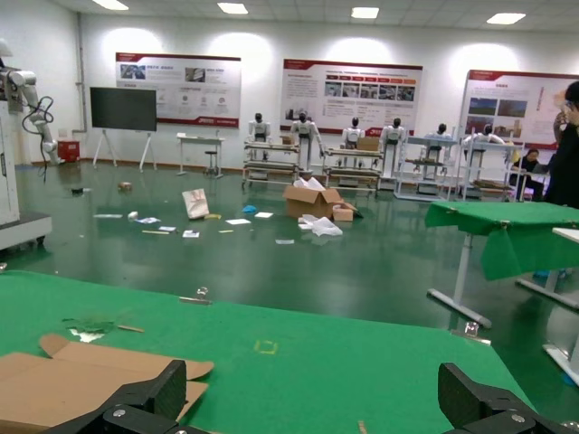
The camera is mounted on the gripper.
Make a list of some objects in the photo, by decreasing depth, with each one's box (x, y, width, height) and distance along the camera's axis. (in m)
1. black stool: [204, 151, 14, 25], 7.026 m
2. red toolbox: [58, 140, 22, 22], 6.805 m
3. white wall poster: [116, 52, 125, 75], 6.766 m
4. white humanoid robot: [247, 113, 24, 48], 6.653 m
5. black display screen: [90, 88, 67, 43], 6.531 m
6. white wall poster: [281, 60, 141, 76], 6.375 m
7. white wall poster: [460, 71, 119, 78], 5.800 m
8. white humanoid robot: [337, 117, 28, 50], 5.696 m
9. white humanoid robot: [373, 118, 32, 59], 5.489 m
10. white humanoid robot: [462, 124, 44, 73], 5.183 m
11. open cardboard box: [283, 185, 59, 33], 4.432 m
12. white paper bag: [182, 189, 27, 31], 4.327 m
13. crumpled white paper: [299, 214, 44, 23], 3.977 m
14. white humanoid robot: [0, 39, 59, 211], 2.673 m
15. green covered table: [425, 202, 154, 126], 1.552 m
16. green covered table: [0, 271, 529, 163], 0.600 m
17. open cardboard box: [0, 335, 214, 99], 0.461 m

